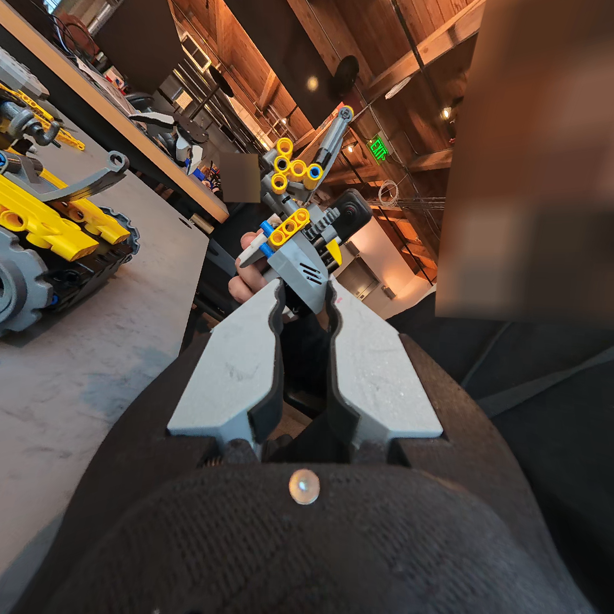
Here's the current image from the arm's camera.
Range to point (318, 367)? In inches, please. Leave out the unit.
15.3
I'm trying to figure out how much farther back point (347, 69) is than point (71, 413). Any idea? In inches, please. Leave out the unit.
122.4
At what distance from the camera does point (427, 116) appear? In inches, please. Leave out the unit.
136.2
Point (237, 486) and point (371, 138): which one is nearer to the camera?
point (237, 486)
